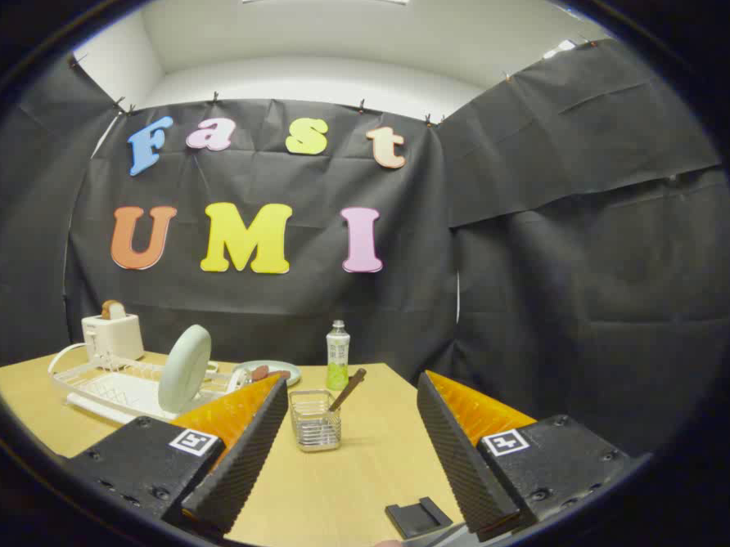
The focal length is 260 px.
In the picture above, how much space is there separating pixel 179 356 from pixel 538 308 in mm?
926

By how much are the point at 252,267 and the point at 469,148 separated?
1.124m

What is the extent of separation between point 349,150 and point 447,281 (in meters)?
0.830

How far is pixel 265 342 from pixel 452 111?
5.894 feet

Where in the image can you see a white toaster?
(113, 334)

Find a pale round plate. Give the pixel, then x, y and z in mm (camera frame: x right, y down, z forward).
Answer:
(186, 366), at (-263, 160, 300)

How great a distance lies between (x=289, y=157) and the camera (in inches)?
40.22

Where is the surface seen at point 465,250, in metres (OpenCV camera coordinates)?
(0.436, -0.113, 1.086)

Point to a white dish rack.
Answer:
(110, 385)

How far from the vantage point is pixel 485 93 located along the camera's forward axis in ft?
2.786

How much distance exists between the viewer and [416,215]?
3.804ft

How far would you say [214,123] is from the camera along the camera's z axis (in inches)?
35.43

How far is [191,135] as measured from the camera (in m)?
0.857

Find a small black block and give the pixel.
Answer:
(418, 517)

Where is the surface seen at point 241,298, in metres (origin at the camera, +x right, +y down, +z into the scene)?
(-0.452, 0.104, 0.895)

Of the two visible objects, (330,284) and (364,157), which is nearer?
(330,284)

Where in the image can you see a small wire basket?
[315,419]

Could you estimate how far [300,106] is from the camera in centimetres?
105.6

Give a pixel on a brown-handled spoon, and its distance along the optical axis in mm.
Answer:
[347,390], 358 mm

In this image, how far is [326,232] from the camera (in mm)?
1029

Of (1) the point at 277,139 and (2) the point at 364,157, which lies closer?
(1) the point at 277,139

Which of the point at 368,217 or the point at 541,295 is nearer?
the point at 541,295

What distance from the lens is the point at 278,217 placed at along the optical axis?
0.980m
